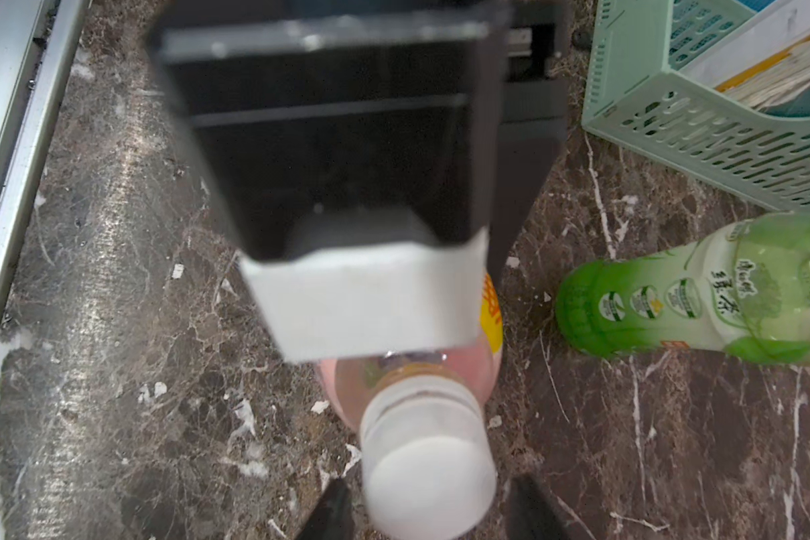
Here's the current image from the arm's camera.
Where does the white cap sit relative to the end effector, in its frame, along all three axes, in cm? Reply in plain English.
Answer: I can touch the white cap with my fingertips by moving 0.1cm left, 1.1cm up and 0.2cm forward.
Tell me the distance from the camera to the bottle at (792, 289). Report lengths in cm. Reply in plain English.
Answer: The z-distance from the camera to the bottle at (792, 289) is 19.0cm.
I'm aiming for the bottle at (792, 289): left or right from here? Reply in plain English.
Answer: Aligning the TCP with the bottle at (792, 289) requires a shift to the right.
